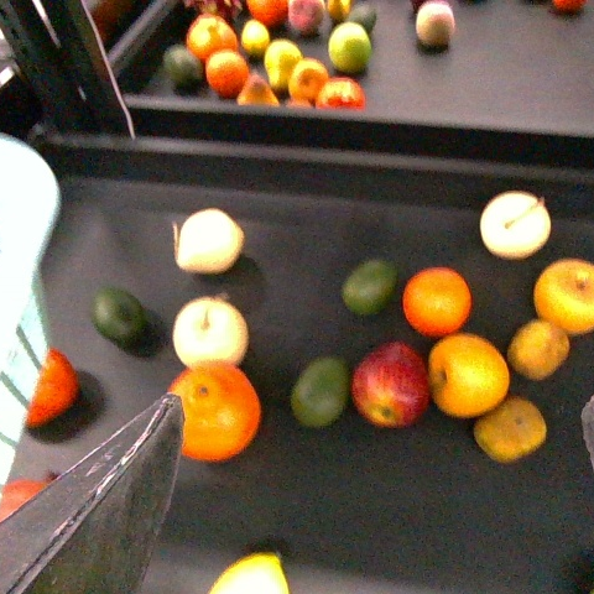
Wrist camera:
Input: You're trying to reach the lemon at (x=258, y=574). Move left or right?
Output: Easy: left.
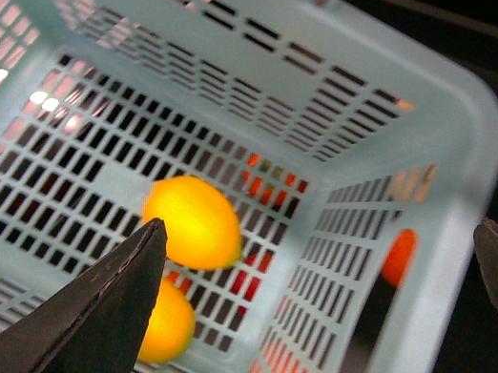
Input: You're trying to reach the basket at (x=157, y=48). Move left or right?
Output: Easy: left.
